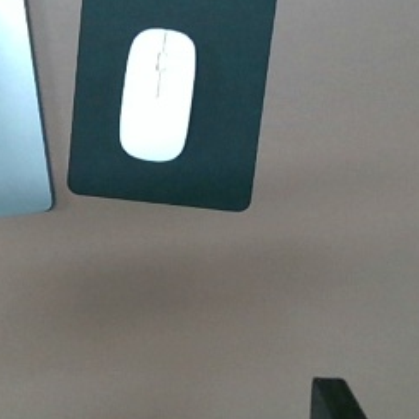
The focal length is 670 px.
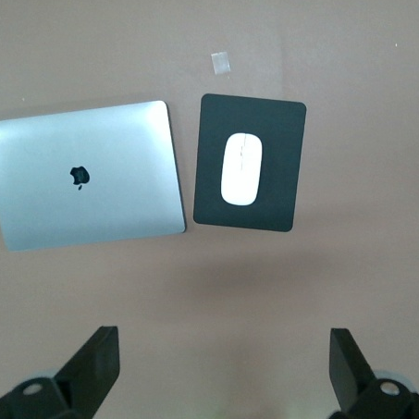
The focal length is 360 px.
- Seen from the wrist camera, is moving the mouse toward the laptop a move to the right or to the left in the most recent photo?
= left
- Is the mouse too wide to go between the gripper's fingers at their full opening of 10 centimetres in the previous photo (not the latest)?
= No
